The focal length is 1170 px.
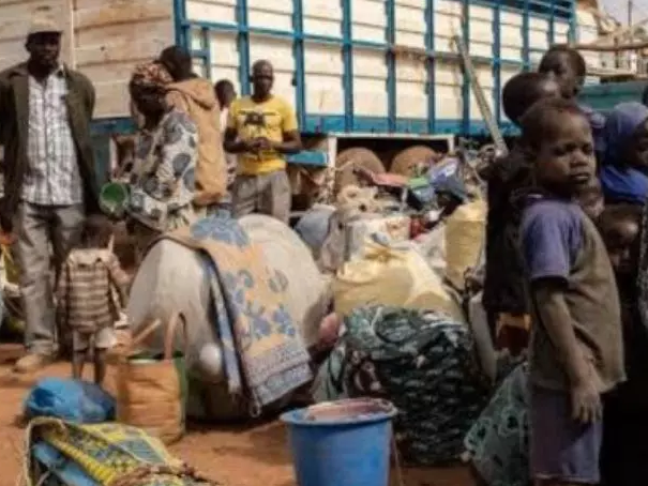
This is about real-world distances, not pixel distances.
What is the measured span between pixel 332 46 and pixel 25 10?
105 inches

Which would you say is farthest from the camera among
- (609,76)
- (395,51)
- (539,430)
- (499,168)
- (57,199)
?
(609,76)

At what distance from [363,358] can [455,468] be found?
22.1 inches

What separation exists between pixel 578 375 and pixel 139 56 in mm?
6776

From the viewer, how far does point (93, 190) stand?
659cm

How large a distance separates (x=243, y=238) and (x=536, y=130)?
2.56 metres

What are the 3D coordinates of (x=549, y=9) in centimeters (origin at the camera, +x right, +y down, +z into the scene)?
(285, -296, 1460)

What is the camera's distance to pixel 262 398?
5.04 meters

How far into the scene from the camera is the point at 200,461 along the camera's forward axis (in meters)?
4.79

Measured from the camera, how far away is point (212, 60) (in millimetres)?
9313

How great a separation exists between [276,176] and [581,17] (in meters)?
9.25

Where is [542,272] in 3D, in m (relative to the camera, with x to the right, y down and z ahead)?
(0.54, 0.07, 2.87)

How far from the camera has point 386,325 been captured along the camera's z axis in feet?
15.6

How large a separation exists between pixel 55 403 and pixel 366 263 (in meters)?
1.58

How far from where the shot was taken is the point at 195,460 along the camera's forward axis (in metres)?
4.81

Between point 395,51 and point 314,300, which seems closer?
point 314,300

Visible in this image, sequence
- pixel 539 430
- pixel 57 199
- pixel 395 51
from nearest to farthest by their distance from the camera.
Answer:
pixel 539 430 < pixel 57 199 < pixel 395 51

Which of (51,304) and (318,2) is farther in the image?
(318,2)

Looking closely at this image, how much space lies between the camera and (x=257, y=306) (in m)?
5.15

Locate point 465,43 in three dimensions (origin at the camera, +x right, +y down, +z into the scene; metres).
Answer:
(1.53, -2.16, 12.61)

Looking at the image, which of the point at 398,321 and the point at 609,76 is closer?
the point at 398,321

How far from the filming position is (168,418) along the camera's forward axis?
494cm

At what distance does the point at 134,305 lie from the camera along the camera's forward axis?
209 inches
